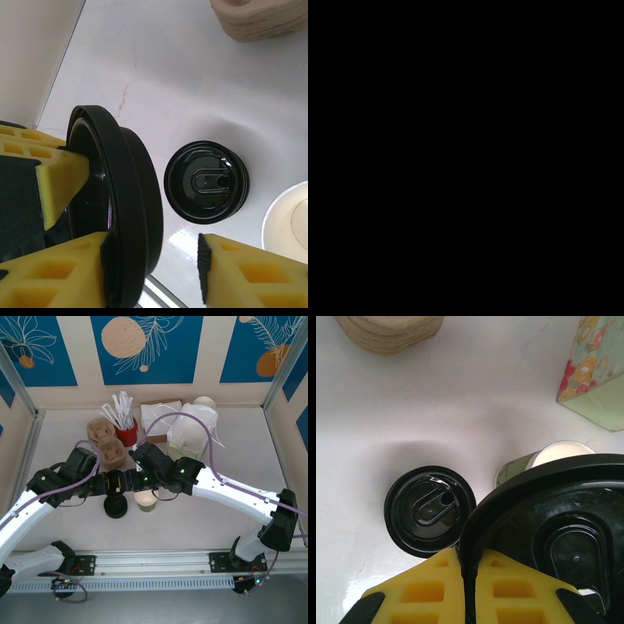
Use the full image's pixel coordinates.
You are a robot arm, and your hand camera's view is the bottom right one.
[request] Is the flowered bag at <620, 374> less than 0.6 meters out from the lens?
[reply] Yes.
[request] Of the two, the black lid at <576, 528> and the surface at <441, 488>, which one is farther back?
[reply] surface at <441, 488>
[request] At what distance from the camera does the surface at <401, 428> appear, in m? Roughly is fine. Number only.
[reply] 0.29
